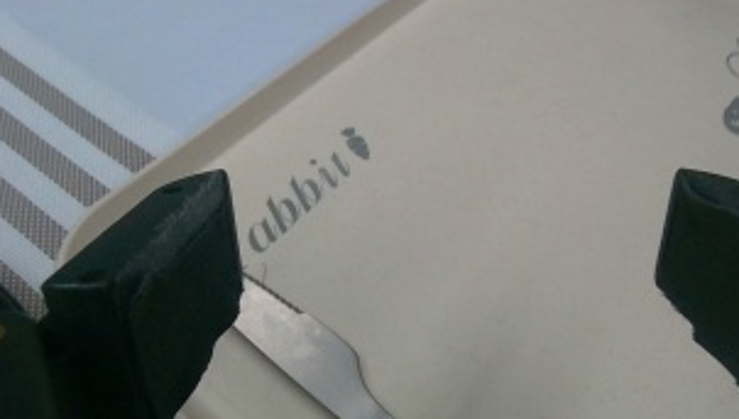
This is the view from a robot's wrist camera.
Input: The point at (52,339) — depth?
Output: 6.9 cm
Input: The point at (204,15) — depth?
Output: 30.3 cm
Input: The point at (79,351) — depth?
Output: 6.9 cm
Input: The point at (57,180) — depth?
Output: 23.2 cm
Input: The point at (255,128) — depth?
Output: 24.3 cm
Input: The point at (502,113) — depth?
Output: 25.4 cm
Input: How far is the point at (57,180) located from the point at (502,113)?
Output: 19.8 cm
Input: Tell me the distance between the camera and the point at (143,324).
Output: 7.0 cm
